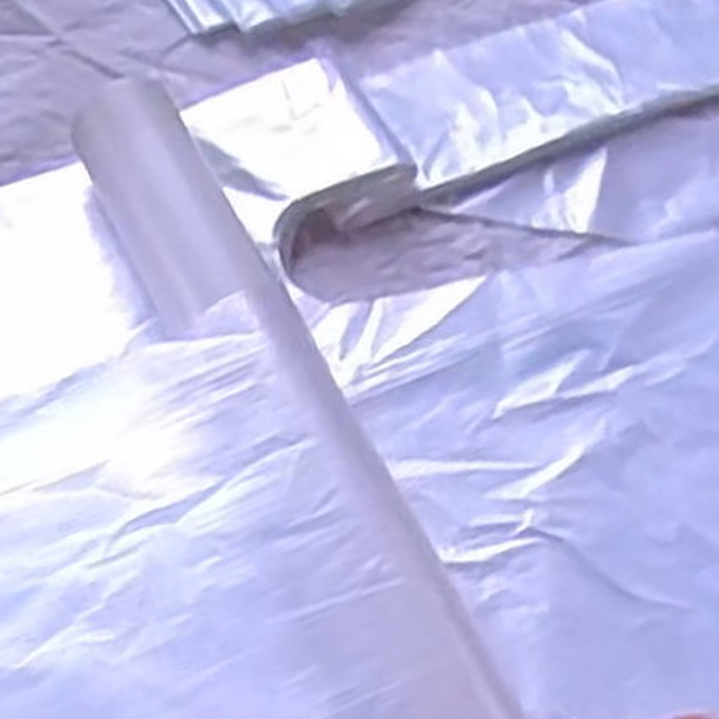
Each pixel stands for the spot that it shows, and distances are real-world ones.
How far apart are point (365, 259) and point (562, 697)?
17.2 cm

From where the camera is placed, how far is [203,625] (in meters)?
0.35

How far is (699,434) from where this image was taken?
0.44 metres

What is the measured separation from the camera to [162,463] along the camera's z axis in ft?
1.23

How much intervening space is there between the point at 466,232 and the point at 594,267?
49 millimetres

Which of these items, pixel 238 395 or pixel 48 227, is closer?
pixel 238 395

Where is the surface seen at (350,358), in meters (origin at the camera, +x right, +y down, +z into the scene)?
(-0.003, 0.000, 0.437)

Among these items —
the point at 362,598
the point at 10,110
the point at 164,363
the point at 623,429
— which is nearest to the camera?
the point at 362,598

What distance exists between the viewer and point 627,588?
0.41 meters

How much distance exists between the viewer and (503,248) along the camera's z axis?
1.570 feet

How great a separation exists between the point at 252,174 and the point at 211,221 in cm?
4.3

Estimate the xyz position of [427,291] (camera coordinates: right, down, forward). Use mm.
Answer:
(24, -24, 453)

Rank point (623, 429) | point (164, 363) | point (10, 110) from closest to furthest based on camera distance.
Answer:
point (164, 363), point (623, 429), point (10, 110)

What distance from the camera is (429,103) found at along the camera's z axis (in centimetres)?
50.3

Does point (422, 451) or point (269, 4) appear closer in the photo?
point (422, 451)

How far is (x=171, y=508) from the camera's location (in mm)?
368

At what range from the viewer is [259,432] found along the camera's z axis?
0.38 m

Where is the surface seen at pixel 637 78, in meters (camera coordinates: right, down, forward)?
(0.110, -0.111, 0.522)

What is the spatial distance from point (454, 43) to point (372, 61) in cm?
3.8

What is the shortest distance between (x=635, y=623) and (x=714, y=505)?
0.05 metres

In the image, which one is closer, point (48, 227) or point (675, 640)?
point (675, 640)

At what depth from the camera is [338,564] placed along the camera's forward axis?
0.36m

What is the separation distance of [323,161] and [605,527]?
167mm
